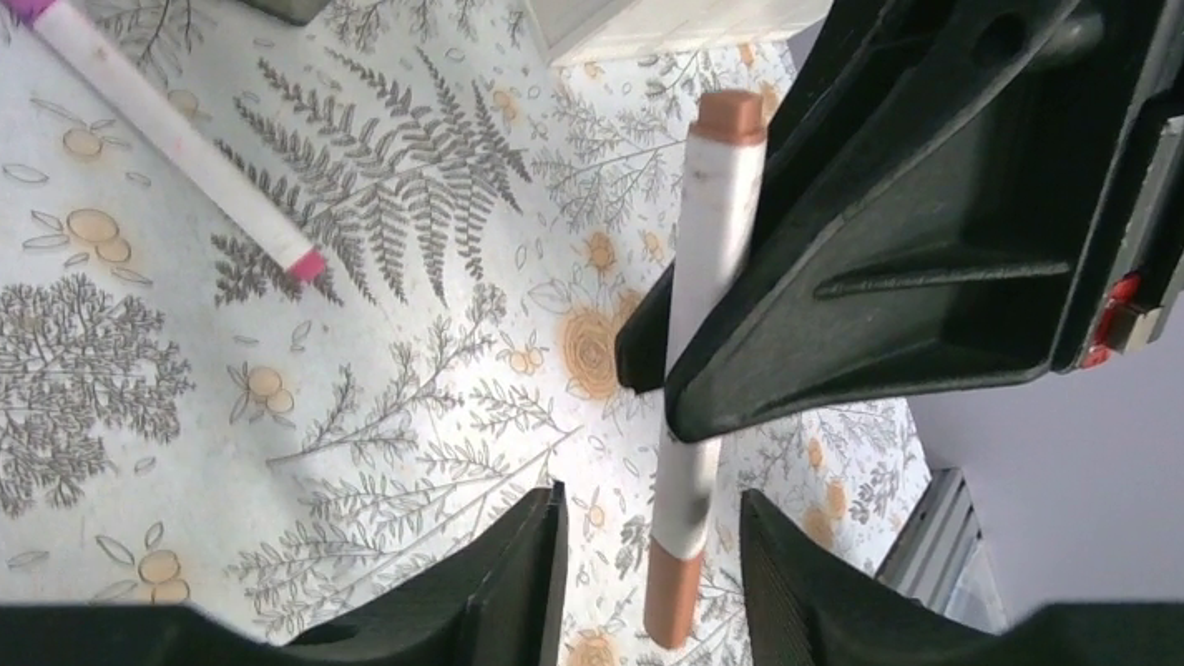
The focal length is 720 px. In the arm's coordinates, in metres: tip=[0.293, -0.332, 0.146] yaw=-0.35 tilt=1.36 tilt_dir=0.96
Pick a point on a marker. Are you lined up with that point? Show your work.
Marker: at (193, 165)
Spot straight below the gripper: (648, 495)
Offset right in the image: about -0.068 m
Offset up in the image: about 0.107 m
Image right, in the arm's axes = (cos(yaw), sin(yaw)) = (cos(-0.35), sin(-0.35)) = (0.939, -0.343)
Image up, in the arm's axes = (-sin(yaw), cos(yaw)) = (0.343, 0.939)
Move = offset right * image right + offset up * image up = -0.068 * (0.939, -0.343) + 0.107 * (0.343, 0.939) = (-0.027, 0.124) m
Target = tip + move = (0.293, -0.332) + (-0.027, 0.124) = (0.266, -0.208) m
Distance to move = sqrt((-0.027)^2 + 0.124^2) = 0.127 m
Lined up (within 0.02 m)? 0.127 >= 0.02, so no
